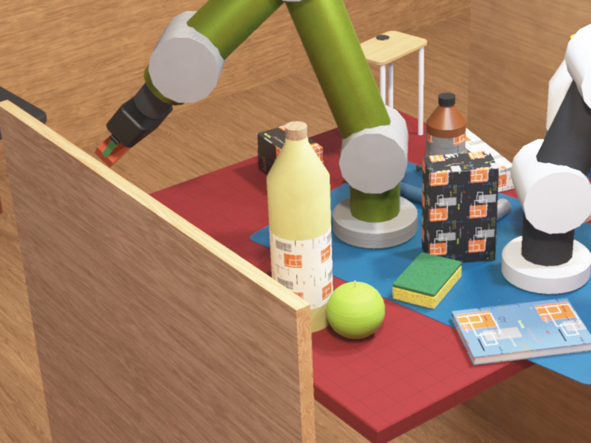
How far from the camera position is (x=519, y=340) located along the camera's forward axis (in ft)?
5.821

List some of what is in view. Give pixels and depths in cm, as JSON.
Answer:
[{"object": "sponge", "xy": [427, 280], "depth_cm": 189.9}, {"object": "book", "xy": [521, 331], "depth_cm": 179.4}]

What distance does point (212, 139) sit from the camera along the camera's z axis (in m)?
4.449

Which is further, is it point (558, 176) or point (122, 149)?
point (122, 149)

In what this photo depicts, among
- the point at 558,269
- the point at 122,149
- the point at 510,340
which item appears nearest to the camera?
the point at 510,340

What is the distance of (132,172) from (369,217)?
2302mm

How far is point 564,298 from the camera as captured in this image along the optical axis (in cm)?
186.4

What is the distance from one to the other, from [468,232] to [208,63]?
1.579ft

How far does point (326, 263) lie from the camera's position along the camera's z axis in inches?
70.94

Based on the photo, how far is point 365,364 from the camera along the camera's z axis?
1.764m

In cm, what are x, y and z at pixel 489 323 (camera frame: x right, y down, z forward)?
(27.8, 14.7, 181.3)

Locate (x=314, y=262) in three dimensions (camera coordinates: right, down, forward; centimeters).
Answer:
(2.7, 5.8, 178.5)

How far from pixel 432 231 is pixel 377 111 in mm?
205

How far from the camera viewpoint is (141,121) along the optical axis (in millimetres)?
1972

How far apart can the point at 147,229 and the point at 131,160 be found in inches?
104.56

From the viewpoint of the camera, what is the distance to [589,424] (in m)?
2.700

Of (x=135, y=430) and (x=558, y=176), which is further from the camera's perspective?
(x=135, y=430)

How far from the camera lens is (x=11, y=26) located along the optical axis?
160.67 inches
